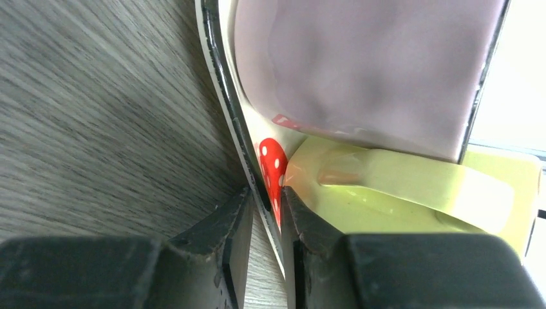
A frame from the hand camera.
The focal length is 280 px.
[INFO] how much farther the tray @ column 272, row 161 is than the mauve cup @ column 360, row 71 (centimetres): 7.5
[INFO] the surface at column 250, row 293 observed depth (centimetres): 18.2
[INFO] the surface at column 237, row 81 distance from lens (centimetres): 11.4
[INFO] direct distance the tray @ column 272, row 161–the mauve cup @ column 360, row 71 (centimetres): 8.4
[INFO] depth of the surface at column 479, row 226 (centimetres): 8.1
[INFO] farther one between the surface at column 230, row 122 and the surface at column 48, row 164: surface at column 230, row 122
